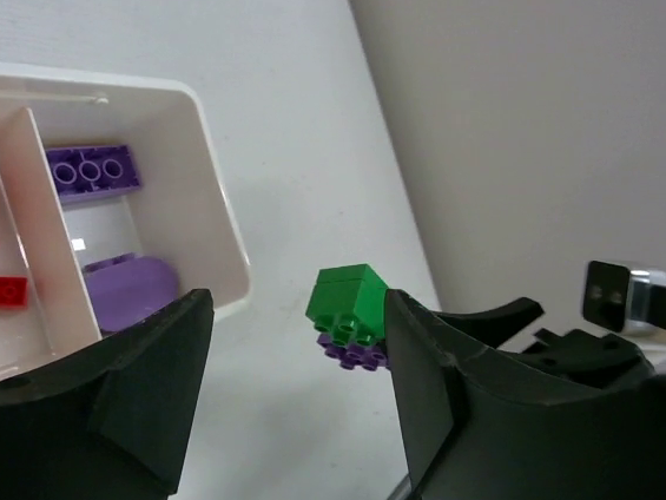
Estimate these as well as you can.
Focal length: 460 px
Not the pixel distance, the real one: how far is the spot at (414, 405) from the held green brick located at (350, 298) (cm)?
Roughly 12.2 cm.
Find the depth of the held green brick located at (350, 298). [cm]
Somewhere near 22.9 cm.
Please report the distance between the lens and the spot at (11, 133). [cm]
It's 23.8 cm away.
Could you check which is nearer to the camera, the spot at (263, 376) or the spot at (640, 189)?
The spot at (263, 376) is the nearer one.
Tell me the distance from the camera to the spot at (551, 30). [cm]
Around 58.7 cm.
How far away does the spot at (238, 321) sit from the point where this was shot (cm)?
Estimated at 38.8 cm.
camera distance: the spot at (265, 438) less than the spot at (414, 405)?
No
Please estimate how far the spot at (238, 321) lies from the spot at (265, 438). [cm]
Best guess: 10.0 cm.
